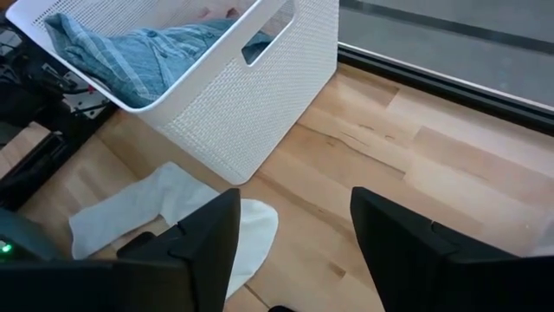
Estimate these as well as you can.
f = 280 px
Is the spot at column 130, row 52 further away from the camera than pixel column 439, row 38? True or false?
false

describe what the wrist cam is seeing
A wooden work surface with a white plastic basket holding bluish fabric at the top, and a white sock-like piece of cloth lying below it. Two black gripper fingers come in from the bottom edge, and some dark hardware with cables is at the left.

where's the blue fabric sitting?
The blue fabric is in the white basket.

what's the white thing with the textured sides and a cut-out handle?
a plastic laundry basket

